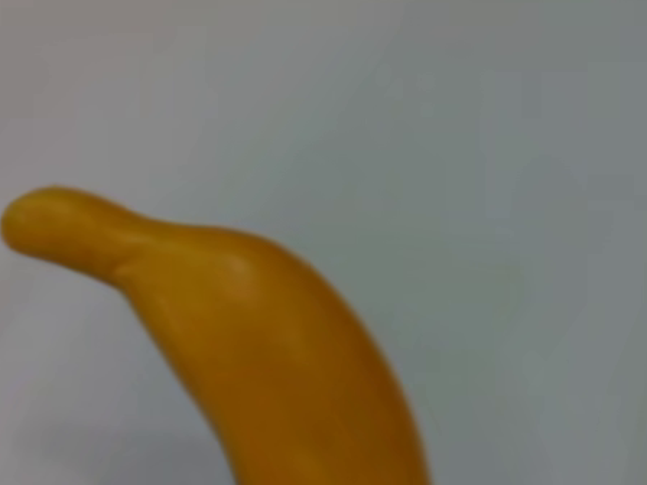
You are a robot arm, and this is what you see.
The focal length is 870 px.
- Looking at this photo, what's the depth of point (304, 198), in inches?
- 15.0 inches
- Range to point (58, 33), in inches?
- 20.6 inches
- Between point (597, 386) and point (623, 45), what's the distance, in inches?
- 7.6 inches
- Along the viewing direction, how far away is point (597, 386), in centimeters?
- 28.9 centimeters
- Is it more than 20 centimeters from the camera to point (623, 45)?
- Yep
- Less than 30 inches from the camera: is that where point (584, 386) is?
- Yep
